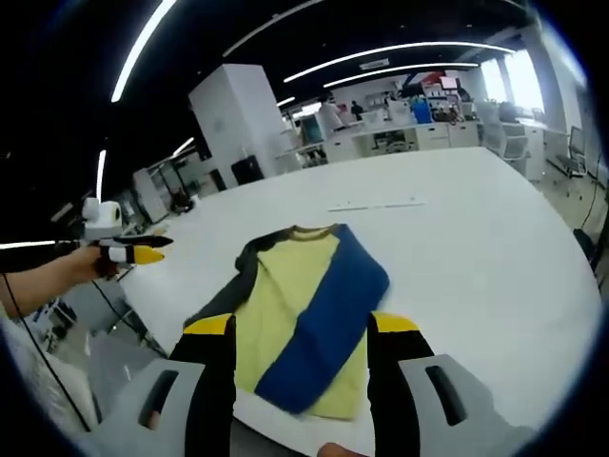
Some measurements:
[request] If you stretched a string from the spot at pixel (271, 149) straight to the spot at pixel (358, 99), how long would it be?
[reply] 20.5 feet
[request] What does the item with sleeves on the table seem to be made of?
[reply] Soft knit fabric.
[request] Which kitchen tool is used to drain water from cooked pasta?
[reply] A colander.
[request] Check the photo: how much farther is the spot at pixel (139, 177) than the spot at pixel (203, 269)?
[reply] 17.4 feet
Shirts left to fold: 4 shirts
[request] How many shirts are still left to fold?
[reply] 4 shirts.
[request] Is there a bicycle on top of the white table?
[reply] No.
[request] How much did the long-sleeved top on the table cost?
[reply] Can't tell from the photo.
